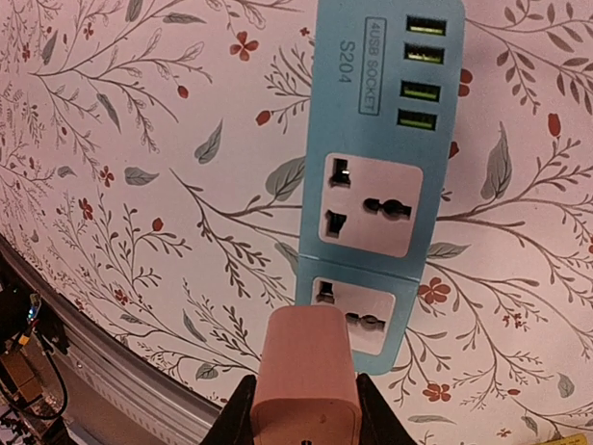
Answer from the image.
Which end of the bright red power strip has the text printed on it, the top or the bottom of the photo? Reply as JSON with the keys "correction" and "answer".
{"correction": "The power strip is blue, not bright red.", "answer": "The text is on the end nearer the top of the photo."}
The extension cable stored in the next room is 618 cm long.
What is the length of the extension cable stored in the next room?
The extension cable in the next room is 618 cm long.
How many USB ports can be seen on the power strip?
Four USB ports
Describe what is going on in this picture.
A power strip lies on a pale surface patterned with leaves and small red flowers. At the bottom of the view, dark gripper fingers are on either side of a rounded pink object, which partly covers the lower socket. The edge of the surface and a dark area beyond it show at the lower left.
camera to the power strip at (377, 117) distance pls
A rough figure will do. Don't use digits.
Ten centimetres.
